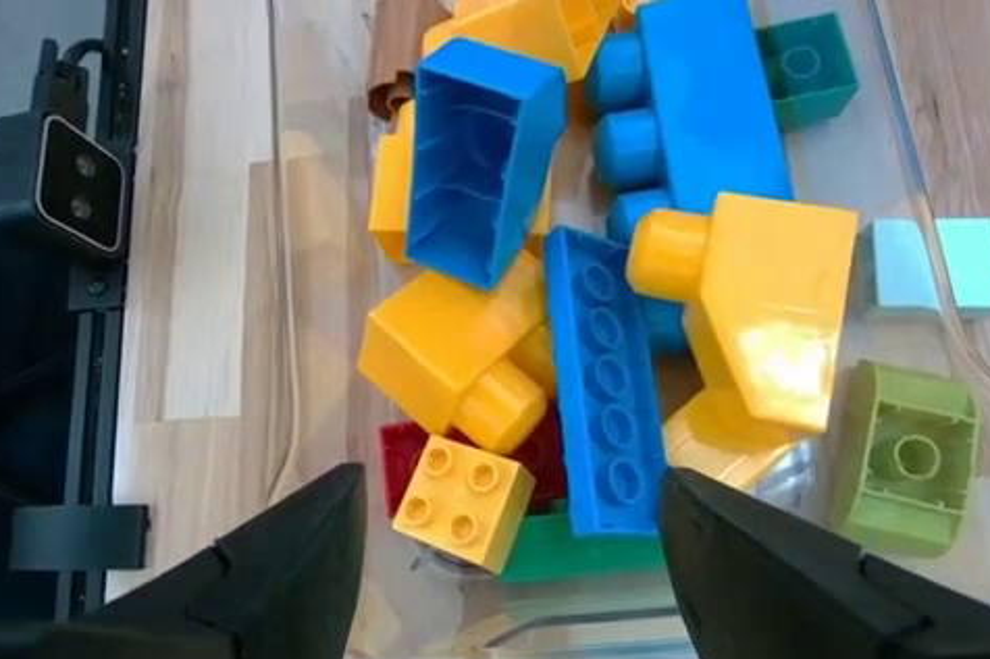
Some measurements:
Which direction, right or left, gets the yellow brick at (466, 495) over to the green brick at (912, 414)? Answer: right
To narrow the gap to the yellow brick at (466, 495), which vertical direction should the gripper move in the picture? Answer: down
